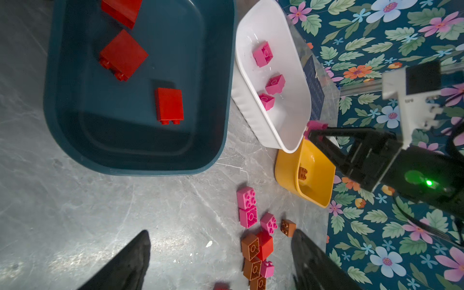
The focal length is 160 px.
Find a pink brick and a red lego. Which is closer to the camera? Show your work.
Pink brick: pixel (249, 214), depth ≈ 31.3 cm
Red lego: pixel (123, 55), depth ≈ 17.6 cm
Comparison: 17.6 < 31.3
Answer: red lego
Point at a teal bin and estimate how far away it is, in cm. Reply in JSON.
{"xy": [105, 128], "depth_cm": 17.9}
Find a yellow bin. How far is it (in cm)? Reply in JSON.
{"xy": [313, 188], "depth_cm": 50.6}
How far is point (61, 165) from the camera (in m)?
0.16
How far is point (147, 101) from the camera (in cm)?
20.7
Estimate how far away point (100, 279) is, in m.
0.06
